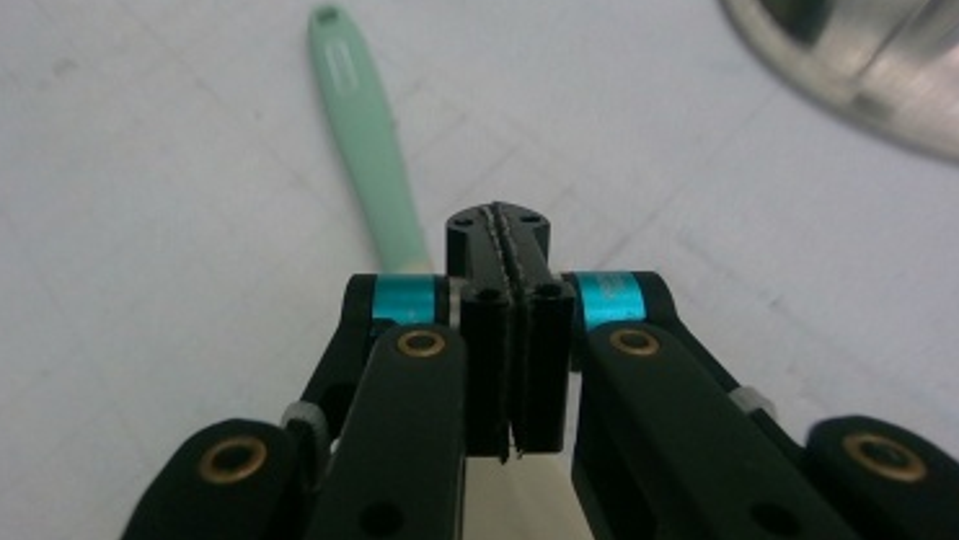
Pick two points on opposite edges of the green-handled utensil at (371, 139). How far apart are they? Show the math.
Physical size ≈ 1.6 cm
Edge pixels: (340, 149), (394, 133)
Apparent size = √((394 - 340)² + (149 - 133)²) = 56 px
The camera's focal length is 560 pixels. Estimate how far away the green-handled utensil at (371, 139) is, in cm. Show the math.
Distance from the camera = focal length · physical size / apparent size = 560 · 1.6 / 56 = 16.0 cm
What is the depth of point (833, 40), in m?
0.155
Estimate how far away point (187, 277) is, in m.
0.144
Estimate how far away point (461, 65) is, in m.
0.170
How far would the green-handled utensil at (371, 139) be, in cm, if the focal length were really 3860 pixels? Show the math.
Distance from the camera = focal length · physical size / apparent size = 3860 · 1.6 / 56 = 110.3 cm
